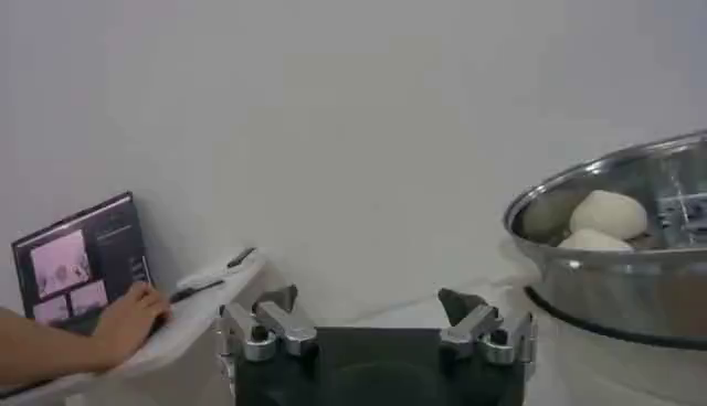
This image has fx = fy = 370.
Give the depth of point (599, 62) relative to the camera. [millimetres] approximately 610 millimetres
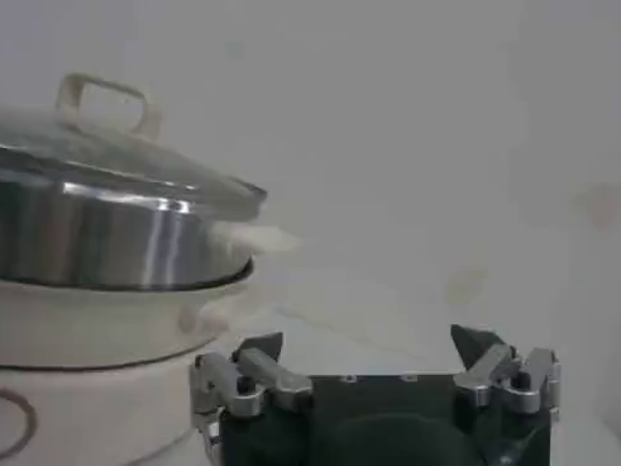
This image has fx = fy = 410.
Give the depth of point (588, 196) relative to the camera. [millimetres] approximately 564 millimetres
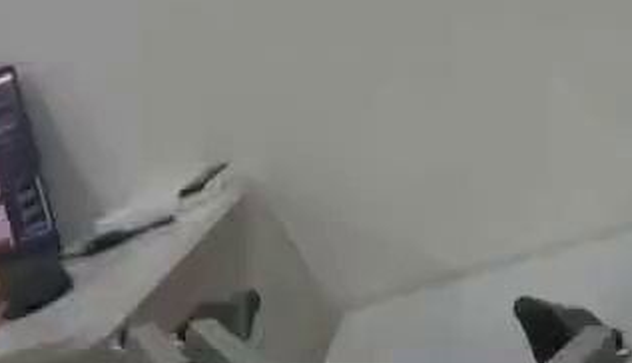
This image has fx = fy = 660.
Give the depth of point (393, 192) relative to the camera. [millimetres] approximately 797 millimetres
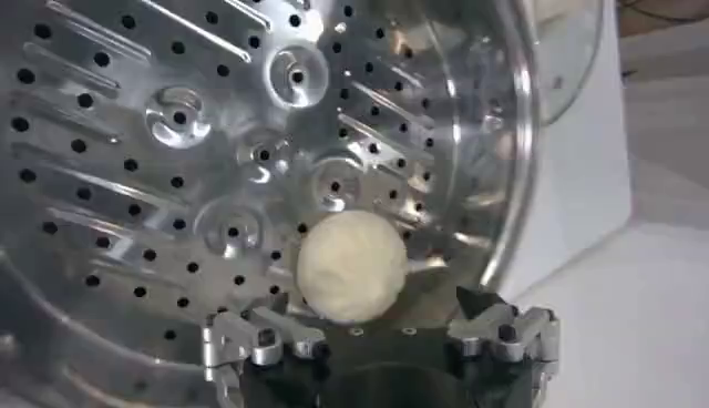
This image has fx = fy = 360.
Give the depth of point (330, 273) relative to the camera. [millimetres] approximately 214 millimetres
